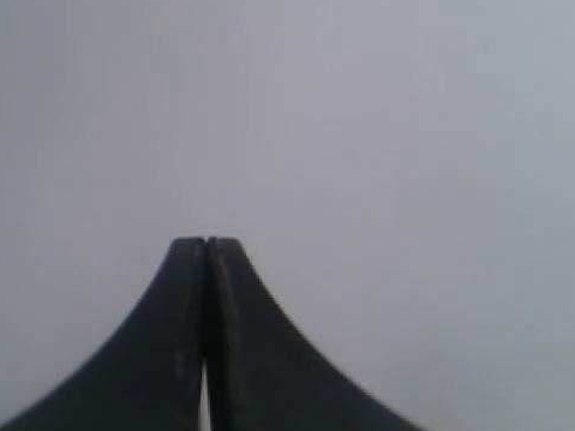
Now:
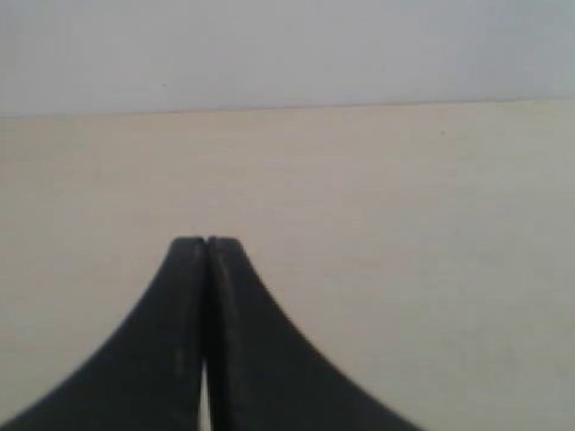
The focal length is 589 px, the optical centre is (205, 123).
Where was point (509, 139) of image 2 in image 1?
out of view
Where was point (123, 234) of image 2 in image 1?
out of view
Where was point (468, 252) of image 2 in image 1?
out of view
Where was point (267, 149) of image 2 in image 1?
out of view
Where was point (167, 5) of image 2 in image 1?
hidden
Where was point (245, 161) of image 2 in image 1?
out of view
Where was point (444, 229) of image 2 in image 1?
out of view
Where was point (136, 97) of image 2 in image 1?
out of view
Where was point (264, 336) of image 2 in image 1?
on the gripper
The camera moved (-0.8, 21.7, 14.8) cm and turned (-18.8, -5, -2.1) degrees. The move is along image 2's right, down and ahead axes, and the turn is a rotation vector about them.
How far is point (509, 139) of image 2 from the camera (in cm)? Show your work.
In image 1: out of view, so can't triangulate
Depth ≈ 61.7 cm
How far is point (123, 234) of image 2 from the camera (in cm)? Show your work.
In image 1: out of view, so can't triangulate
Depth ≈ 48.8 cm
